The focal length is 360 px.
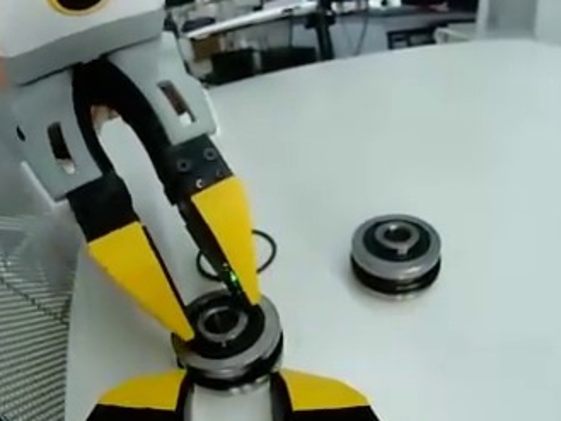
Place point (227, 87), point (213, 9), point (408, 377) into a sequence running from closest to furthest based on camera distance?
point (408, 377), point (227, 87), point (213, 9)

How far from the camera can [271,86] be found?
0.528m

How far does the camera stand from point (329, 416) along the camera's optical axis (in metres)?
0.078

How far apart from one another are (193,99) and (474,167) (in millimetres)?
204

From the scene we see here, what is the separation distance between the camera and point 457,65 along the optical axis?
53.6cm

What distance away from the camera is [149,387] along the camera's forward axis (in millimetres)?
91

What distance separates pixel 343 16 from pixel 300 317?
7.275 feet

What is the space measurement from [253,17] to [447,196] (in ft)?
1.819

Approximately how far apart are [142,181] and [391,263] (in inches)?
8.96

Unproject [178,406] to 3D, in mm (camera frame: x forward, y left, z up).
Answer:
(85, 26, -54)

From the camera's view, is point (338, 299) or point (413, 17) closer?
point (338, 299)

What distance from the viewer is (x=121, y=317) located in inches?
6.34

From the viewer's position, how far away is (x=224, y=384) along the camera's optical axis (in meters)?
0.117

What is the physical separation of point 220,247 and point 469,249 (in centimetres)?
12.7

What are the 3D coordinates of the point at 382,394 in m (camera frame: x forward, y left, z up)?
(0.115, -0.038, -0.066)

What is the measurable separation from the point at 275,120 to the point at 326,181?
0.156 meters

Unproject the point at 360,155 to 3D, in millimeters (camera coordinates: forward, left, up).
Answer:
(278, -64, 42)

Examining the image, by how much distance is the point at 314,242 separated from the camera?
0.194 metres

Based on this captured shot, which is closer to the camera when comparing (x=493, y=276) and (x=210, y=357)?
(x=210, y=357)

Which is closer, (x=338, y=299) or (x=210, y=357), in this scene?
(x=210, y=357)

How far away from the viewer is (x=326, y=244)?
19.2 cm

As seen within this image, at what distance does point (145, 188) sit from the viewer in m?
0.283

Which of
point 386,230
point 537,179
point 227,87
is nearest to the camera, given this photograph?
point 386,230
